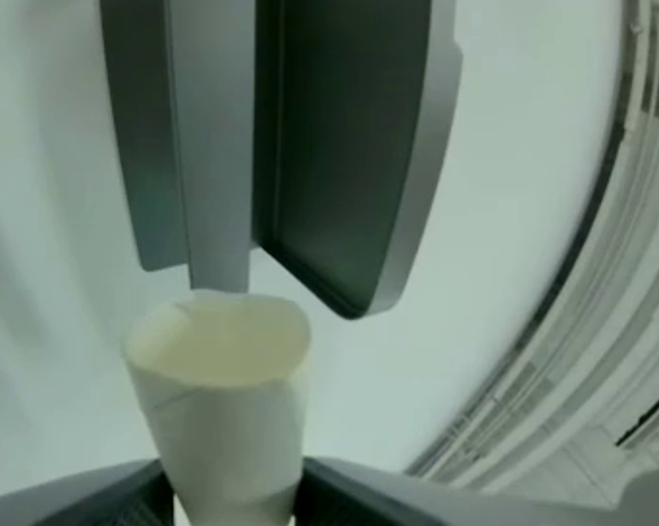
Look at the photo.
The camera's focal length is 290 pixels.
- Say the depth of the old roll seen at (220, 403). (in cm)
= 5.7
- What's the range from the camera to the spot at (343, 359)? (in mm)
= 276
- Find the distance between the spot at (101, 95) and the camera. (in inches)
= 3.7
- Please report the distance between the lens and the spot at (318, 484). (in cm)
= 8.2
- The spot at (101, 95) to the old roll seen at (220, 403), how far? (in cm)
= 13.6
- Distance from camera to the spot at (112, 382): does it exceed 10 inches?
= no
